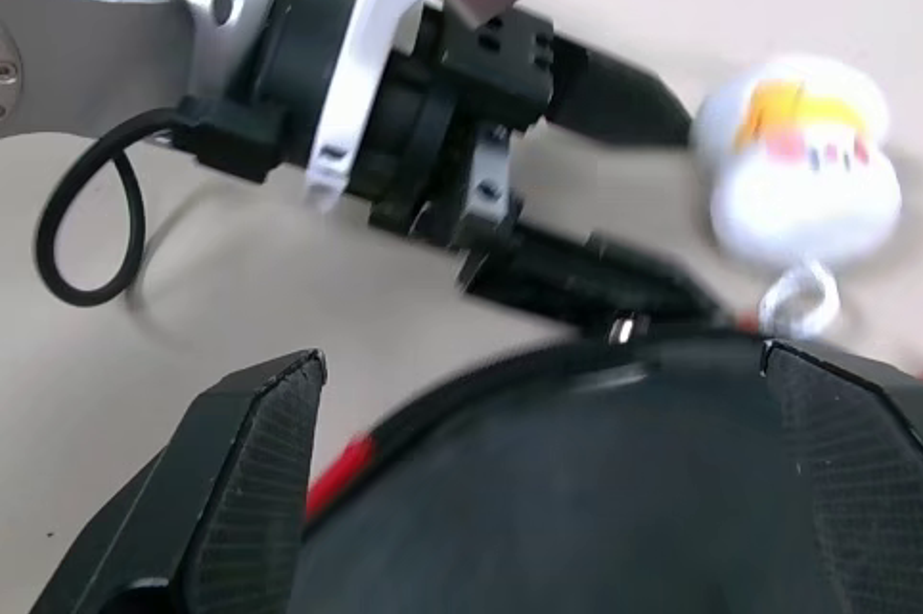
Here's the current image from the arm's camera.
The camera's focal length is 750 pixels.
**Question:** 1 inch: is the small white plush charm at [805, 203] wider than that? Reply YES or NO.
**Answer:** YES

